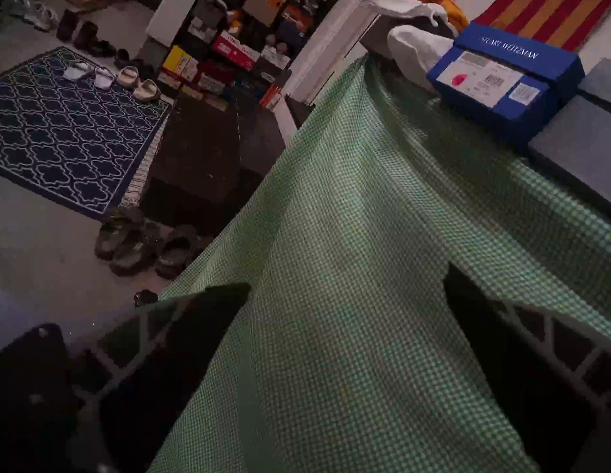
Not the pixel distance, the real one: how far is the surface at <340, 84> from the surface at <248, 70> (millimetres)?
About 1669 mm

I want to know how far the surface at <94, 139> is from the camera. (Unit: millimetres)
About 1299 mm

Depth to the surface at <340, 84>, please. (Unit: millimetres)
About 619 mm

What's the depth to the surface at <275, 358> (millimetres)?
About 441 mm

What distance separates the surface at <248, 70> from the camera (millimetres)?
About 2021 mm

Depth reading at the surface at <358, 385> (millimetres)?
About 333 mm

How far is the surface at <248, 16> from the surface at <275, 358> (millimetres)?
About 2069 mm

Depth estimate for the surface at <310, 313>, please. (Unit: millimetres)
About 427 mm

